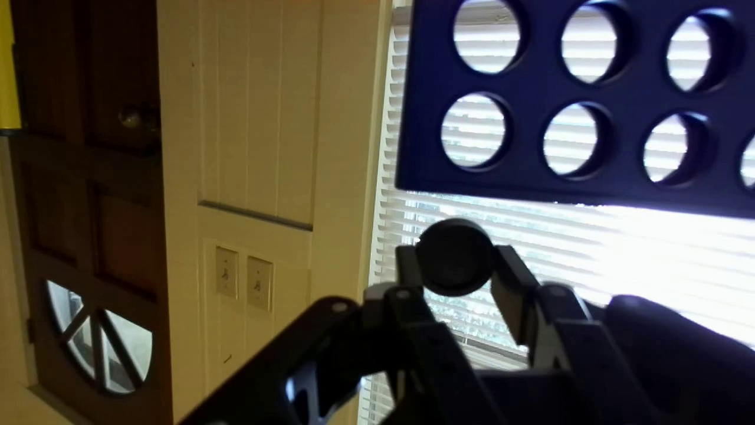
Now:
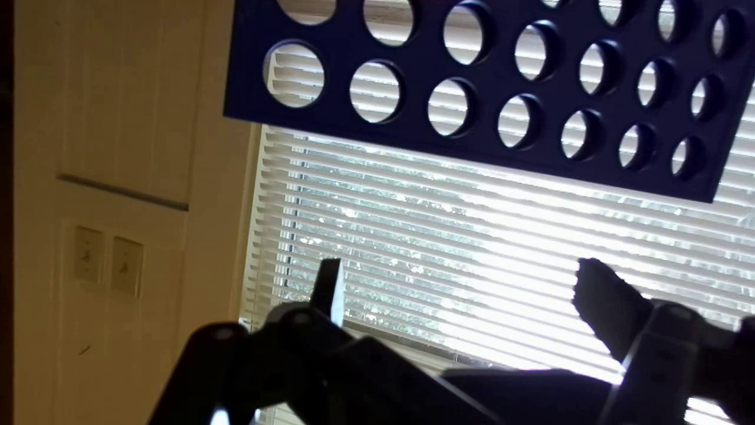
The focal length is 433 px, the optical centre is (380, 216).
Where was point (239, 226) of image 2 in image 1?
[360, 245]
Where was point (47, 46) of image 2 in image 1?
[186, 87]
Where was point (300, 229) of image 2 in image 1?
hidden
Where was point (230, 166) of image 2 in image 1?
[349, 186]
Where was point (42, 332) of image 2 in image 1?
[192, 341]
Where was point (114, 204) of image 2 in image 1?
[246, 226]
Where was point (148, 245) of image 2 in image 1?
[277, 263]
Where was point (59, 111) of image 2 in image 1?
[198, 144]
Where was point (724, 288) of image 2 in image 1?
out of view
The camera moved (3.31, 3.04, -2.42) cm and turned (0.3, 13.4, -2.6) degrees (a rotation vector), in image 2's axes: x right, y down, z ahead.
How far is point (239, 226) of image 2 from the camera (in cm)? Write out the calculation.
Same point in image 1: (360, 245)
Lens distortion: small
Corrected for the turn = (360, 245) rotated by (-0.3, -13.4, 2.6) degrees = (254, 245)
Disparity in y = 245 - 226 = 19 px
Pixels from centre = 245 - 216 = 29 px
Depth = (focal length · move down - pixels from centre · move ahead) / disparity = (433 · 3.04 - 29 · (-2.42)) / 19 = (1316.32 - (-70.18)) / 19 = 1386.5 / 19 = 73.0 cm
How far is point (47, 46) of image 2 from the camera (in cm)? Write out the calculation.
Same point in image 1: (186, 87)
Lens distortion: small
Corrected for the turn = (186, 87) rotated by (-0.3, -13.4, 2.6) degrees = (55, 58)
Disparity in y = 58 - 46 = 12 px
Pixels from centre = 58 - 216 = -158 px
Depth = (focal length · move down - pixels from centre · move ahead) / disparity = (433 · 3.04 - (-158) · (-2.42)) / 12 = (1316.32 - 382.36) / 12 = 933.96 / 12 = 77.8 cm
